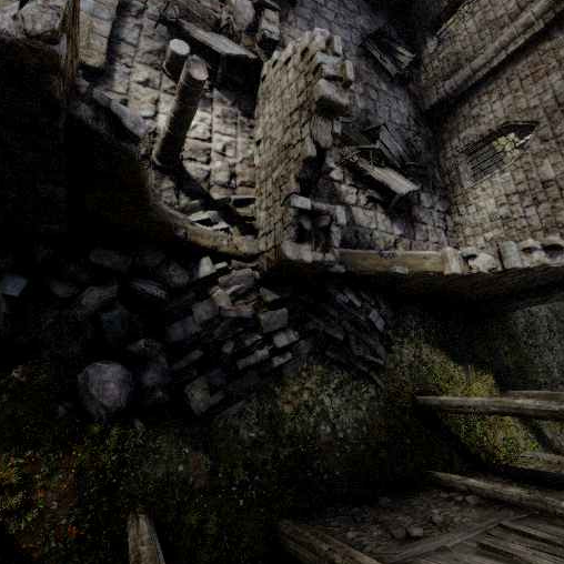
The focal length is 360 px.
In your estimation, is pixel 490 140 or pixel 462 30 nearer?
pixel 490 140

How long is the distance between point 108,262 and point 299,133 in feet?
17.7

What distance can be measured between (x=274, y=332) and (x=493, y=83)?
14.4 m

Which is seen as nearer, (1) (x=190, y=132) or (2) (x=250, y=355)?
(2) (x=250, y=355)

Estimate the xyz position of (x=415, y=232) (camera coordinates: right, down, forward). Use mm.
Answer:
(5357, -2034, 14163)

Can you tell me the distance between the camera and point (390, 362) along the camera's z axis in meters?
11.5

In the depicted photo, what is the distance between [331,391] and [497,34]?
52.2 ft

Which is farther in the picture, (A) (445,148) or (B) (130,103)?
(A) (445,148)

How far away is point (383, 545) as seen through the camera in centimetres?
681

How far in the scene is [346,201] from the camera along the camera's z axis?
1279cm

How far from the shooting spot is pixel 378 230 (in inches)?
516

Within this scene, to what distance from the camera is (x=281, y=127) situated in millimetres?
9681

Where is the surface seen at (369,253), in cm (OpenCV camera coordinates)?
(257, -88, 1047)

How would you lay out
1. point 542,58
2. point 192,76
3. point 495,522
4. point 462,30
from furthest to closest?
point 462,30, point 542,58, point 495,522, point 192,76

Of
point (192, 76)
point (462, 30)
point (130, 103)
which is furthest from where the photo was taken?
point (462, 30)

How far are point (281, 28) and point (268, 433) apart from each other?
15110mm

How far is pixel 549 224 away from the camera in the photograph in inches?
483

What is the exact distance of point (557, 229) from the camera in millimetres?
12023

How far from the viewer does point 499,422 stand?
12939mm

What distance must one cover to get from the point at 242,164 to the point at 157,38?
500cm

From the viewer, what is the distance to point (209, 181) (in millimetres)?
10285

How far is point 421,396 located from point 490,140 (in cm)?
1109

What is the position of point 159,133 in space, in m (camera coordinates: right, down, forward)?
(-3.57, -4.33, 10.02)
